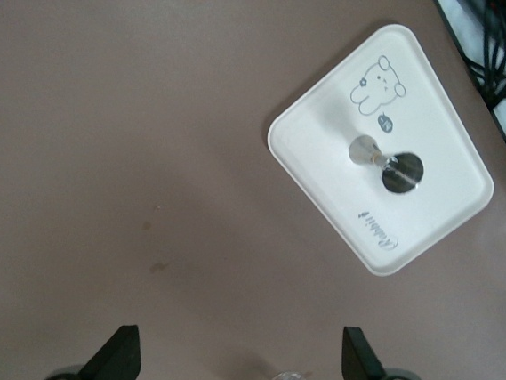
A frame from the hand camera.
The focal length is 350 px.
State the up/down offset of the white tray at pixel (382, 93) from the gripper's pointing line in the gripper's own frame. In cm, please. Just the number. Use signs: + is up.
19.7
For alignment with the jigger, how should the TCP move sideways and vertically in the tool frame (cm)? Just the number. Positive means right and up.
15.6, 9.6
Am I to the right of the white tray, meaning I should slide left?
no
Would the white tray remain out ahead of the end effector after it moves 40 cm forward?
no
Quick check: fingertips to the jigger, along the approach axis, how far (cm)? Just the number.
20.3
